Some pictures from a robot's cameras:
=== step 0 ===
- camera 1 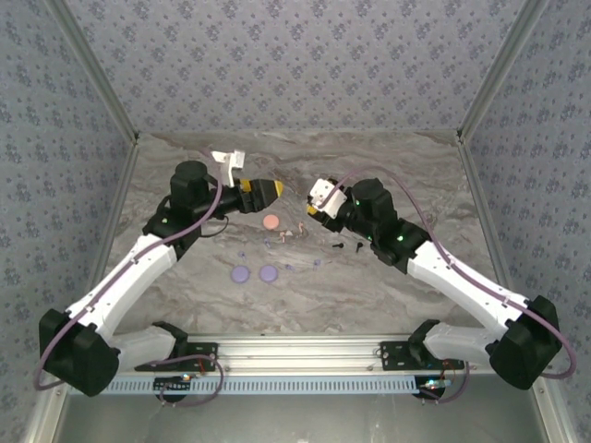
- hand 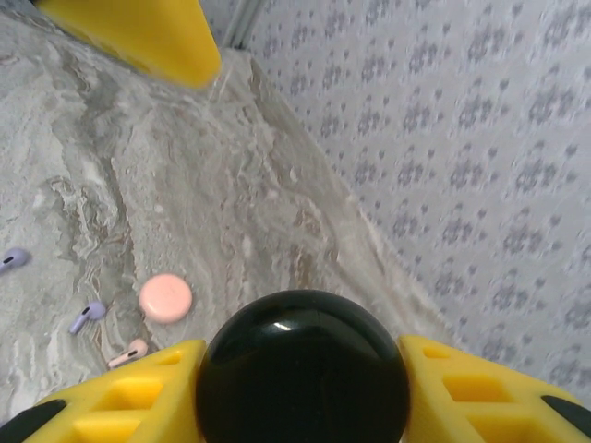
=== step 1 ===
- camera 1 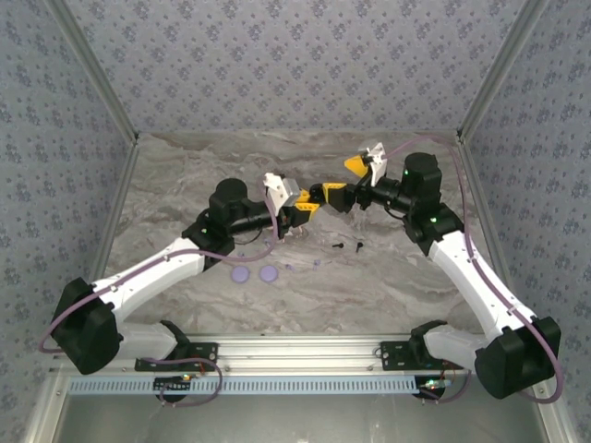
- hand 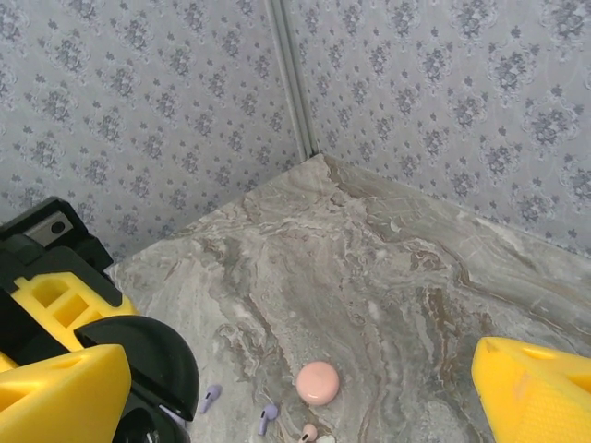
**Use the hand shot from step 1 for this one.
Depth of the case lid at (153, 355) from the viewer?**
10.4 centimeters

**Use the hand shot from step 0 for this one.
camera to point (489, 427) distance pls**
5.8 centimeters

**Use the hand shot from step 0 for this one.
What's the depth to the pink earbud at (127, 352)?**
31.5 centimeters

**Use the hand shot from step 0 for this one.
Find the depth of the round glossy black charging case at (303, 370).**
7.3 centimeters

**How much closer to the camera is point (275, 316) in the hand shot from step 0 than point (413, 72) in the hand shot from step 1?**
51.1 centimeters

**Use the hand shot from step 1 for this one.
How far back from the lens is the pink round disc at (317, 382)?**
40.8 centimeters

